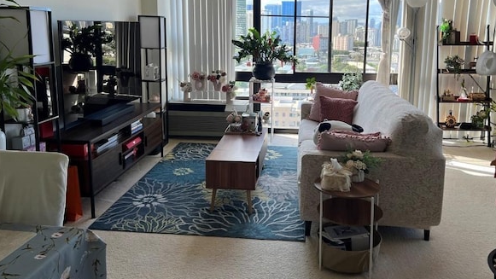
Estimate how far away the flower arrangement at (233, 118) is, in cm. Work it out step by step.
Edges: (226, 118), (242, 118)
Real size ≈ 17.2 cm
Size in the image = 242 − 226 = 16 px
Focal length ≈ 420 px
Depth = focal length × real size / size in the image = 420 × 17.2 / 16 = 451.5 cm
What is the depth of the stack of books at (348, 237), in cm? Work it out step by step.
Edges: (322, 235), (369, 240)
Real size ≈ 30.3 cm
Size in the image = √((369 − 322)² + (240 − 235)²) = 47 px
Depth = focal length × real size / size in the image = 420 × 30.3 / 47 = 270.8 cm
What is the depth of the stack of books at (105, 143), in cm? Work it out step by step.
Edges: (92, 150), (118, 137)
Real size ≈ 25.1 cm
Size in the image = √((118 − 92)² + (150 − 137)²) = 29 px
Depth = focal length × real size / size in the image = 420 × 25.1 / 29 = 363.5 cm
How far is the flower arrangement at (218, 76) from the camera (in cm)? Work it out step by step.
Edges: (207, 76), (226, 75)
Real size ≈ 26.4 cm
Size in the image = √((226 − 207)² + (76 − 75)²) = 19 px
Depth = focal length × real size / size in the image = 420 × 26.4 / 19 = 583.6 cm
